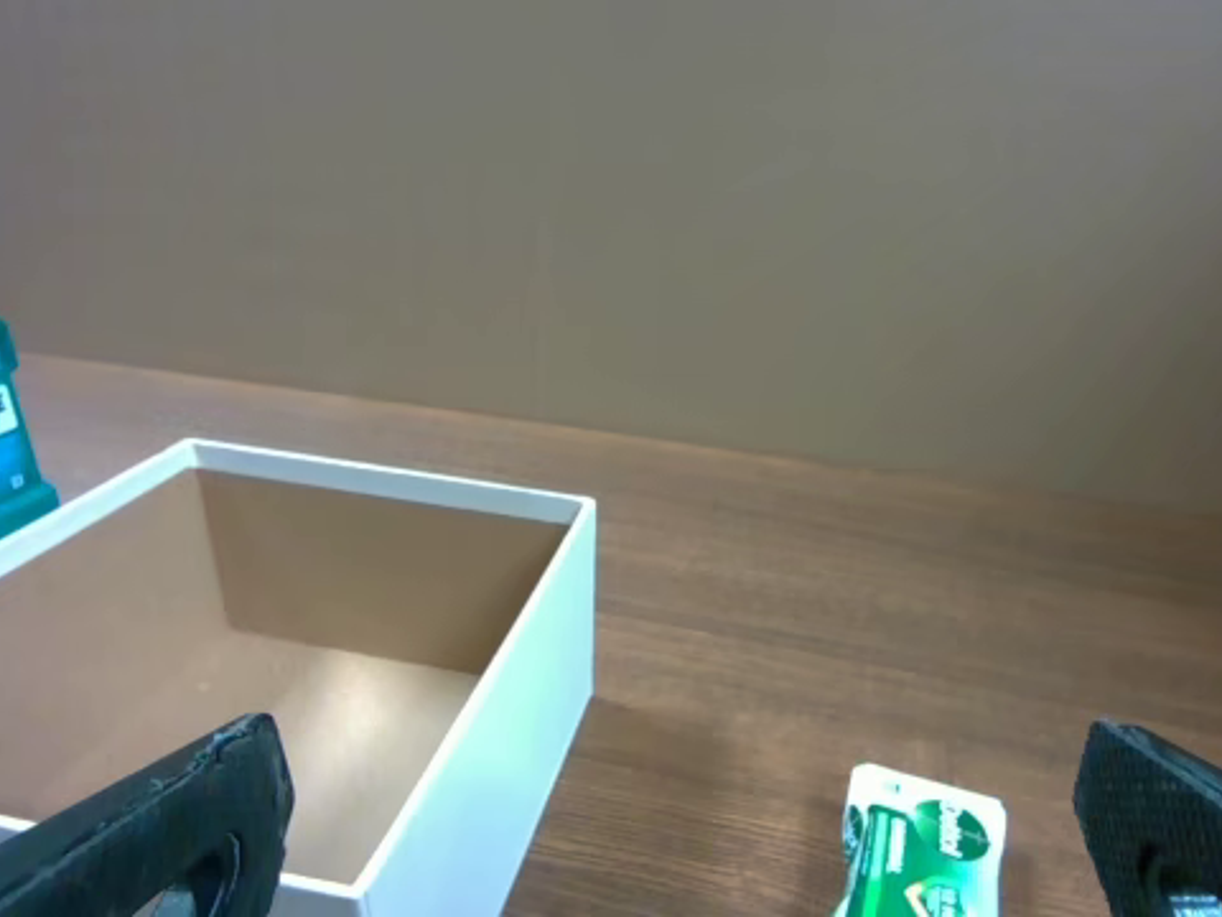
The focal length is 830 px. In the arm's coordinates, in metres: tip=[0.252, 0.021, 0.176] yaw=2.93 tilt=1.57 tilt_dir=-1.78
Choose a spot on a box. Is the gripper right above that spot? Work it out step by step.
Box: at (347, 597)
Where the gripper would land: below the picture
Offset right in the picture ≈ -0.153 m
Offset up in the picture ≈ 0.244 m
Picture right, in the arm's axes = (cos(yaw), sin(yaw)) = (cos(2.93), sin(2.93)) = (-0.978, 0.210)
Picture up, in the arm's axes = (-sin(yaw), cos(yaw)) = (-0.210, -0.978)
Move = offset right × picture right + offset up × picture up = -0.153 × (-0.978, 0.210) + 0.244 × (-0.210, -0.978) = (0.098, -0.271) m
Target = tip + move = (0.252, 0.021) + (0.098, -0.271) = (0.350, -0.250) m
Length of the move = √(0.098² + (-0.271)²) = 0.288 m
Lined up (within 0.02 m)? 0.288 ≥ 0.02, so no
